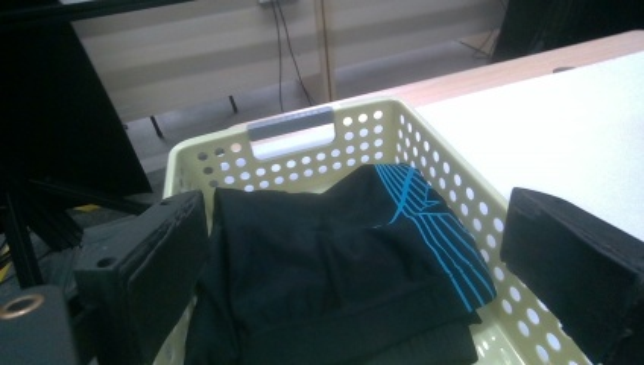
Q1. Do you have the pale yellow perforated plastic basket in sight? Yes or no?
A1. Yes.

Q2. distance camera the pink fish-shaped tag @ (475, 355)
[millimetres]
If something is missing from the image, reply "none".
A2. none

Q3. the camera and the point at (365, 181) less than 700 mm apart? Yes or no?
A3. Yes.

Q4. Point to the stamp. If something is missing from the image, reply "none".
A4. none

